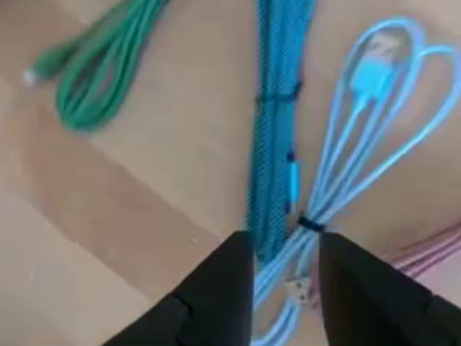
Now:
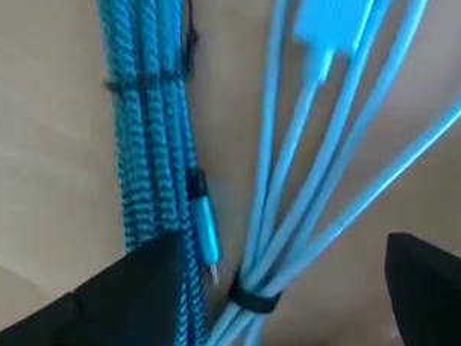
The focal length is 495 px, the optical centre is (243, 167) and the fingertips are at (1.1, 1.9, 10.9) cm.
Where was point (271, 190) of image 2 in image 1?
[328, 164]
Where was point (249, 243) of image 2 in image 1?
[312, 193]
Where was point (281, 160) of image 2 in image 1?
[335, 149]
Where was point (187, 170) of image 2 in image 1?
[287, 147]
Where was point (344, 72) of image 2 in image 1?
[373, 107]
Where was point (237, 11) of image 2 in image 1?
[324, 72]
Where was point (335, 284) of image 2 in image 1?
[366, 212]
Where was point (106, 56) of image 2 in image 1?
[258, 84]
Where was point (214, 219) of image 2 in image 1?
[297, 175]
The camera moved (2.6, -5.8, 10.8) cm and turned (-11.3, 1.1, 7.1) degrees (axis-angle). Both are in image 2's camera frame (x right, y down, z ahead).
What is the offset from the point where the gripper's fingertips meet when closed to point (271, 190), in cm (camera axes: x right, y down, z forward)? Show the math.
Same point in image 1: (328, 164)
Lens distortion: small
Corrected for the turn = (328, 164) rotated by (11.3, -1.1, -7.1) degrees = (313, 55)
Shift in y = 55 − 190 = -135 px
Pixels from centre = 55 − 167 = -112 px
Depth = (focal length × move down − pixels from centre × move ahead) ÷ shift = (495 × (-5.8) − (-112) × 10.8) ÷ (-135) = (-2871 − (-1209.6)) ÷ (-135) = -1661.4 ÷ (-135) = 12.3 cm
Right of the camera = (x − centre x) × depth ÷ focal length = (271 − 243) × 12.3 ÷ 495 = 0.7 cm
Down from the camera = (y − centre y) × depth ÷ focal length = (190 − 167) × 12.3 ÷ 495 = 0.6 cm
From the fingertips = (right, down, depth) − fingertips = (0.7, 0.6, 12.3) − (1.1, 1.9, 10.9) = (-0.4, -1.3, 1.4) cm
Between the fingers? no
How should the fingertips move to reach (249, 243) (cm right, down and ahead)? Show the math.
Same point in image 1: (312, 193)
Lens distortion: small
Corrected for the turn = (312, 193) rotated by (11.3, -1.1, -7.1) degrees = (300, 87)
Shift in y = 87 − 243 = -156 px
Pixels from centre = 87 − 167 = -80 px
Depth = (focal length × move down − pixels from centre × move ahead) ÷ shift = (495 × (-5.8) − (-80) × 10.8) ÷ (-156) = (-2871 − (-864)) ÷ (-156) = -2007 ÷ (-156) = 12.9 cm
Right of the camera = (x − centre x) × depth ÷ focal length = (249 − 243) × 12.9 ÷ 495 = 0.2 cm
Down from the camera = (y − centre y) × depth ÷ focal length = (243 − 167) × 12.9 ÷ 495 = 2.0 cm
From the fingertips = (right, down, depth) − fingertips = (0.2, 2.0, 12.9) − (1.1, 1.9, 10.9) = (-0.9, 0.1, 2.0) cm
Between the fingers? no
